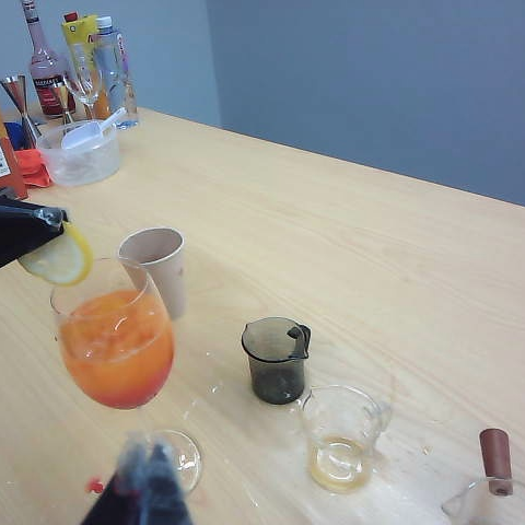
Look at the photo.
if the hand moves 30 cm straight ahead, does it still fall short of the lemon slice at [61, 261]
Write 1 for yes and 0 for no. 0
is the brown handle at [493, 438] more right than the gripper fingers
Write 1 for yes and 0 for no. 1
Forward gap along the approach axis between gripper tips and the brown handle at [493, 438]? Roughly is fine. 18 cm.
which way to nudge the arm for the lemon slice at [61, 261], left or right Easy: left.
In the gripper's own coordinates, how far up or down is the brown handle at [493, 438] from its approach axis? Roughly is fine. You'd move 21 cm down.
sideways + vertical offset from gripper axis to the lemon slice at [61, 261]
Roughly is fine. You'd move 8 cm left and 8 cm down.
